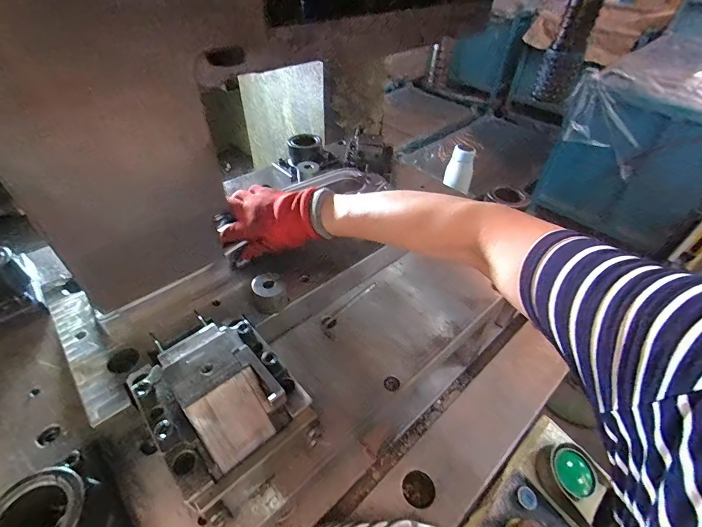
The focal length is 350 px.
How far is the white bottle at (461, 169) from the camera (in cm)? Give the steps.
Edge pixels: (467, 146), (454, 190)
Real size ≈ 12.1 cm
Apparent size = sqrt((467 - 454)^2 + (190 - 146)^2) = 46 px
Distance = focal length * real size / apparent size = 350 * 12.1 / 46 = 92.1 cm
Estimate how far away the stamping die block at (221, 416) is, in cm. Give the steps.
Edge pixels: (152, 338), (255, 469)
Real size ≈ 16.3 cm
Apparent size = sqrt((255 - 152)^2 + (469 - 338)^2) = 167 px
Distance = focal length * real size / apparent size = 350 * 16.3 / 167 = 34.2 cm
